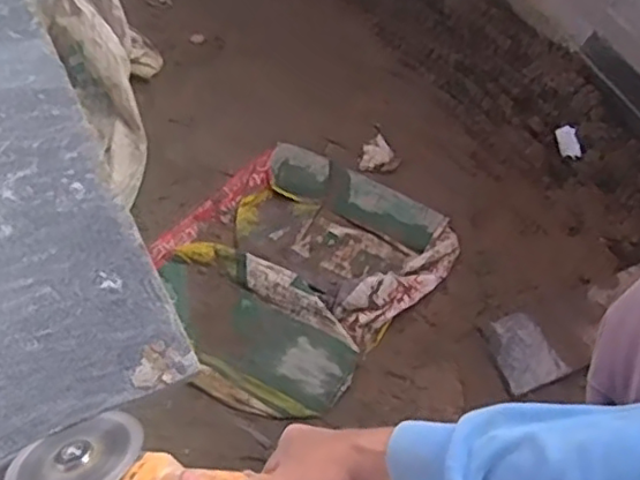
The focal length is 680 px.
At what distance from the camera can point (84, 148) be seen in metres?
0.767

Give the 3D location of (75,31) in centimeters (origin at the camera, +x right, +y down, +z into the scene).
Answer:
(-39.5, -33.7, 112.2)

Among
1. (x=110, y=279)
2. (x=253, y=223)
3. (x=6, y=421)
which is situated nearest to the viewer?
(x=6, y=421)

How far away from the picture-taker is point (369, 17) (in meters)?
1.320

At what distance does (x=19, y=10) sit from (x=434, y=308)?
67.7cm

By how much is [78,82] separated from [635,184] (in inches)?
35.86

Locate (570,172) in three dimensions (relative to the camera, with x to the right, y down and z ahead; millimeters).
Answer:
(407, -110, 1098)

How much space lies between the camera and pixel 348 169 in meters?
1.064

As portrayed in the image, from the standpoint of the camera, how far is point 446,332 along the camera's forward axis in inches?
35.21

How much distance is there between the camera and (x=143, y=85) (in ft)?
3.790

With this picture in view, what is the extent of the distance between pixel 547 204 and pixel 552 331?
0.226 m

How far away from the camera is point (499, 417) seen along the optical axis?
413 millimetres

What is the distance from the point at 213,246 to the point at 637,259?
0.616 metres

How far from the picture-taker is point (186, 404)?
82.3 centimetres

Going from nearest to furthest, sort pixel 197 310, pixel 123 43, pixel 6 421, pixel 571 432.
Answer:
pixel 571 432
pixel 6 421
pixel 197 310
pixel 123 43

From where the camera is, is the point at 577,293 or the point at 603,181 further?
the point at 603,181

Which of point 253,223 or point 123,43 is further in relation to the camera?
point 123,43

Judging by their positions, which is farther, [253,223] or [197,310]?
[253,223]

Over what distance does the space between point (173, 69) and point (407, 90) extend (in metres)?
0.411

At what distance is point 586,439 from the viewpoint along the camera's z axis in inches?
14.25

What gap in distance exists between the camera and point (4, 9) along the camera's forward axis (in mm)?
916

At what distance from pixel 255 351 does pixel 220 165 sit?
32.8 centimetres

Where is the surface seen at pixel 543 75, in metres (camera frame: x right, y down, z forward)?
(0.391, -0.287, 1.181)
